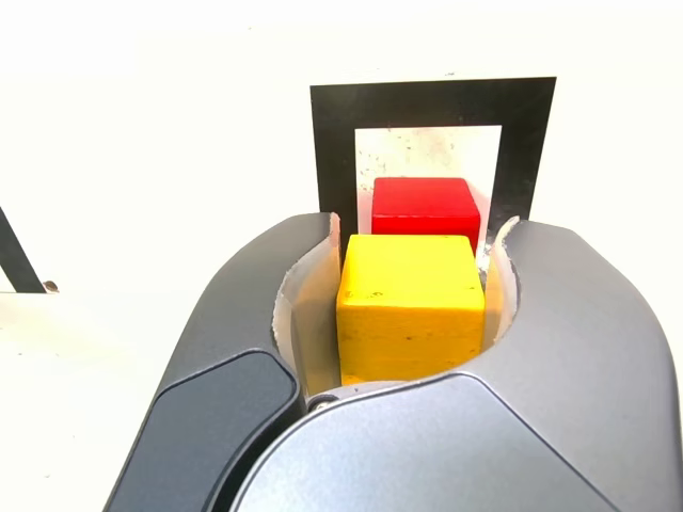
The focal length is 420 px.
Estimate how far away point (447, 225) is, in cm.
15.1
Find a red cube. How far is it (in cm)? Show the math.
Location: (409, 205)
Edge pixels: (373, 205), (479, 217)
Apparent span = sqrt((479 - 373)**2 + (217 - 205)**2) = 107 px
Real span ~ 3.9 cm
Distance = focal length * real span / apparent span = 420 * 3.9 / 107 = 15.3 cm
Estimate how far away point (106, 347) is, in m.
0.27
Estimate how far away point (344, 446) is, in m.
0.06
